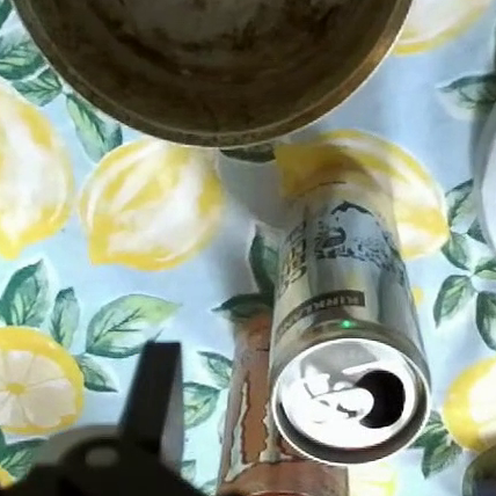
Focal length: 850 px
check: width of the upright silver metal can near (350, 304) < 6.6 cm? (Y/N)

Y.

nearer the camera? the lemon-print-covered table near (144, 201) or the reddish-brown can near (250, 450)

The reddish-brown can.

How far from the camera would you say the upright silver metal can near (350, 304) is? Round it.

Approximately 29 cm.

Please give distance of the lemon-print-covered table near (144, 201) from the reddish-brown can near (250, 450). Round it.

Approximately 14 cm.

